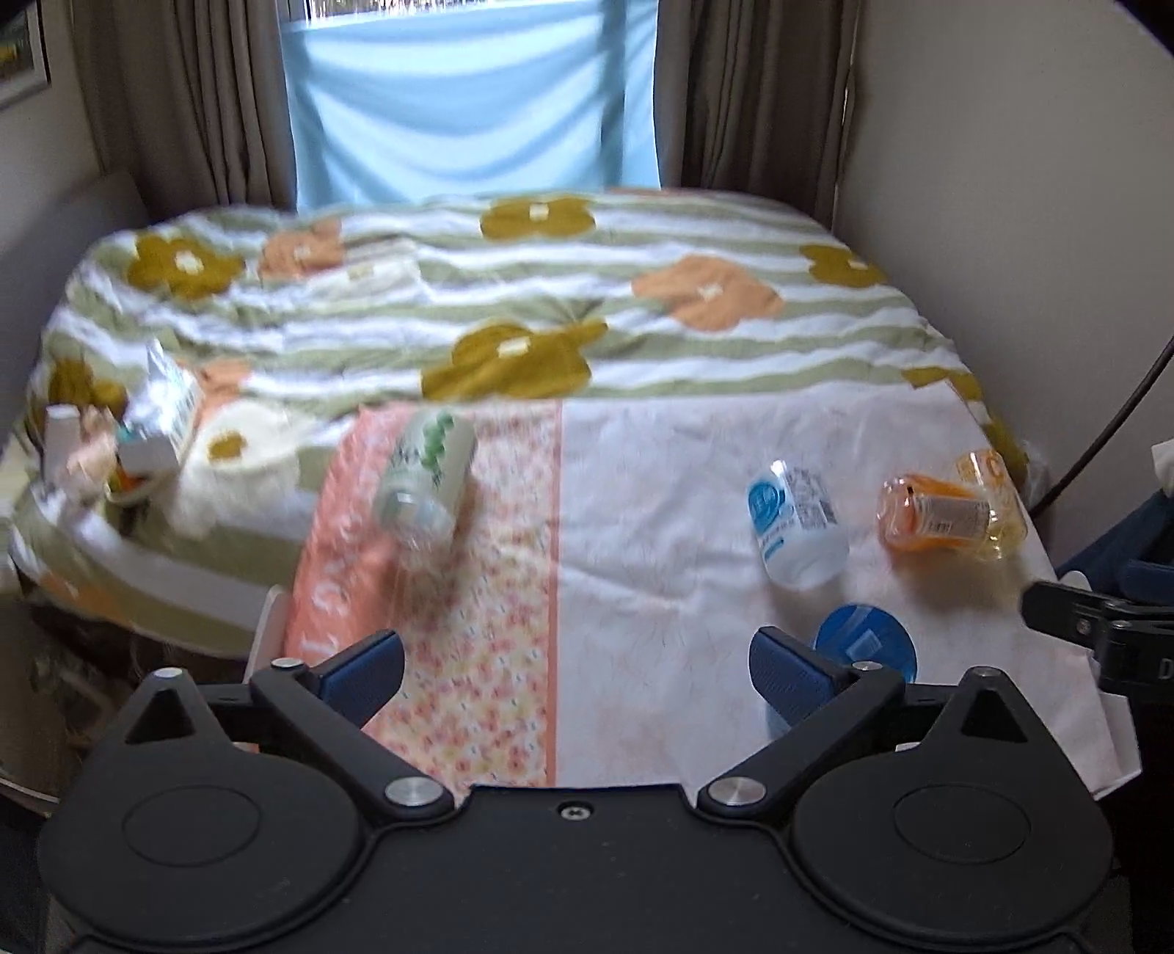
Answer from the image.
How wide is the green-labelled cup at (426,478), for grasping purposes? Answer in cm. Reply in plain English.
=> The green-labelled cup at (426,478) is roughly 5.7 centimeters across.
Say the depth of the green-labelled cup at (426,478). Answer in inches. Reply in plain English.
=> The depth of the green-labelled cup at (426,478) is 14.1 inches.
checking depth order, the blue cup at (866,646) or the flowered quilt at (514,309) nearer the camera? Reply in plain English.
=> Comparing how far the blue cup at (866,646) and the flowered quilt at (514,309) are from the camera, the nearer is the blue cup.
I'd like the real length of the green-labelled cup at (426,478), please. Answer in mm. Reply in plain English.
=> Measured end to end, the green-labelled cup at (426,478) is approximately 103 millimeters.
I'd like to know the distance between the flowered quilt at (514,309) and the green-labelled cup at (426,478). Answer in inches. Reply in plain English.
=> The flowered quilt at (514,309) and the green-labelled cup at (426,478) are 25.5 inches apart.
